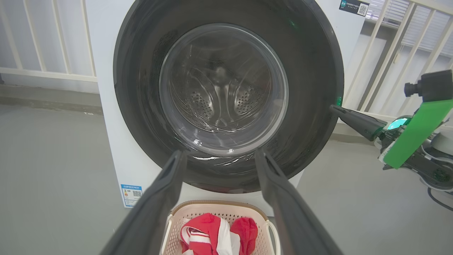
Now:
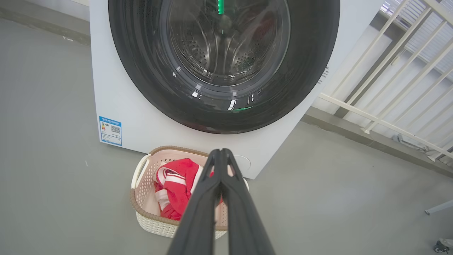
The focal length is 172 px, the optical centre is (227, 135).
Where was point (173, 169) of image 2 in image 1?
[196, 227]
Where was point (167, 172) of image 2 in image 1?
[190, 230]
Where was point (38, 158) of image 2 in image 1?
[71, 236]
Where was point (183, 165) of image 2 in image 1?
[205, 221]
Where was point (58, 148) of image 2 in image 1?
[88, 221]
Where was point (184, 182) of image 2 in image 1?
[208, 241]
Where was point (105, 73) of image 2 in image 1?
[121, 146]
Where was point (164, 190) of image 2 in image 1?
[190, 251]
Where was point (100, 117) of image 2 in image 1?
[122, 185]
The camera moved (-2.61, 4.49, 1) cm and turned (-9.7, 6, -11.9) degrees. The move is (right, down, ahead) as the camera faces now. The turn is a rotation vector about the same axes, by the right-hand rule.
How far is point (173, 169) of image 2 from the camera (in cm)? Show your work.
Same point in image 1: (196, 227)
Lens distortion: small
Without the rotation = (196, 227) rotated by (9.7, -6, 11.9) degrees = (165, 185)
Shift in y = 185 - 169 = 16 px
Pixels from centre = 185 - 135 = 50 px
Depth = (focal length × move down - pixels from centre × move ahead) / shift = (172 × 4.49 - 50 × 1) / 16 = (772.28 - 50) / 16 = 722.28 / 16 = 45.1 cm
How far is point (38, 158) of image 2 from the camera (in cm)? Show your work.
Same point in image 1: (71, 236)
Lens distortion: too large to triangulate
Depth by eye ≈ 43.2 cm
